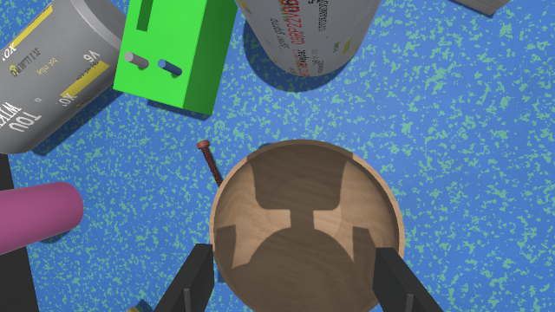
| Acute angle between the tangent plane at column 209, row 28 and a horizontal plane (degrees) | 90 |
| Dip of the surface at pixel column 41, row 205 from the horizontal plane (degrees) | 90 |
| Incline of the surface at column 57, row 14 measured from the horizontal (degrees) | 3 |
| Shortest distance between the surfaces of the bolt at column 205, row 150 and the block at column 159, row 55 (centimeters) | 1.9 |
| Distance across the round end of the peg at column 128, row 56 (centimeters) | 0.6 |
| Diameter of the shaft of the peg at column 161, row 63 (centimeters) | 0.5 |
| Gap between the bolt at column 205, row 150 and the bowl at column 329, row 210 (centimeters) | 1.9 |
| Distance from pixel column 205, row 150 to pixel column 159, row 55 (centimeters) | 6.9 |
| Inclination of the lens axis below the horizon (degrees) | 80 |
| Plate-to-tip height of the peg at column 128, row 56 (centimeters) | 1.3 |
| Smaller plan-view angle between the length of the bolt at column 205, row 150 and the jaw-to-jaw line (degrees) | 65 |
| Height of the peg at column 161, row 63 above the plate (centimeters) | 1.6 |
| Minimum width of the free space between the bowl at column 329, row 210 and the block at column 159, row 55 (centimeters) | 4.8 |
